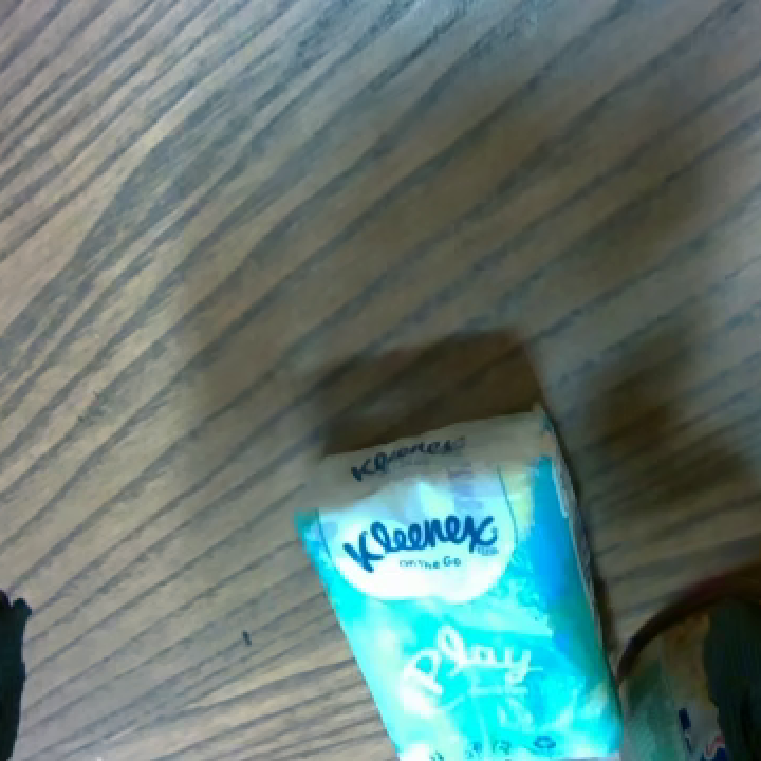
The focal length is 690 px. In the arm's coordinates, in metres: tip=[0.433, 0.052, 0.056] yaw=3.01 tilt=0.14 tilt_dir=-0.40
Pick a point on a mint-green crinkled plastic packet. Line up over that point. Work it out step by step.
Mint-green crinkled plastic packet: at (440, 521)
Going straight down, the gripper lands at: (407, 488)
Gap right in the picture: about 0.007 m
Gap up in the picture: about -0.005 m
Picture right, in the arm's axes = (cos(yaw), sin(yaw)) = (cos(3.01), sin(3.01)) = (-0.991, 0.131)
Picture up, in the arm's axes = (-sin(yaw), cos(yaw)) = (-0.131, -0.991)
Move = gap right * picture right + gap up * picture up = 0.007 * (-0.991, 0.131) + (-0.005) * (-0.131, -0.991) = (-0.006, 0.006) m
Target = tip + move = (0.433, 0.052) + (-0.006, 0.006) = (0.427, 0.058) m
Length of the move = sqrt((-0.006)^2 + 0.006^2) = 0.008 m
Already lined up (within 0.02 m)? 0.008 < 0.02, so yes
